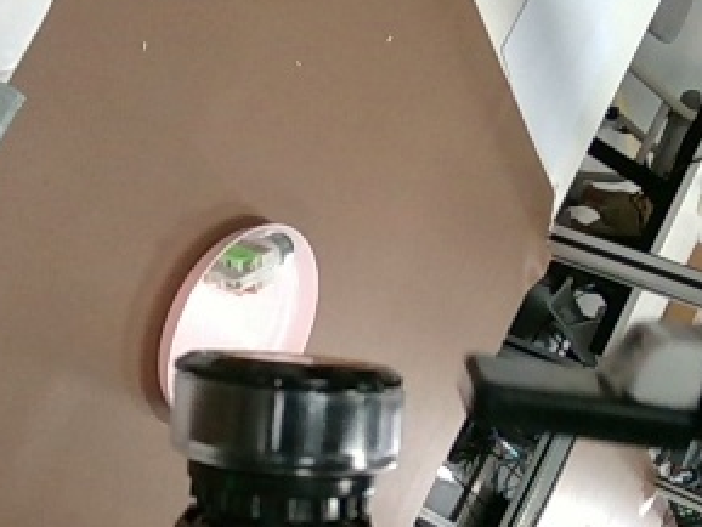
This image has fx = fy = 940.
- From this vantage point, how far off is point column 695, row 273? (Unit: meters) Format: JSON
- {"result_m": 1.219}
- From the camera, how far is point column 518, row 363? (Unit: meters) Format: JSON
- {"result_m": 0.184}
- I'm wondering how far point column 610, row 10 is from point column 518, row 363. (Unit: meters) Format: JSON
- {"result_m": 1.174}
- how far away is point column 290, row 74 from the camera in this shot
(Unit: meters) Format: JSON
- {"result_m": 0.718}
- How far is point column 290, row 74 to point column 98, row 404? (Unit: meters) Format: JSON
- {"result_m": 0.282}
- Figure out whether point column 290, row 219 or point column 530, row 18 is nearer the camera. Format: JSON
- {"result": "point column 290, row 219"}
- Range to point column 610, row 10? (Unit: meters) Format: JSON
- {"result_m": 1.261}
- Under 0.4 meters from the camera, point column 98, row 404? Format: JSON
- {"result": false}
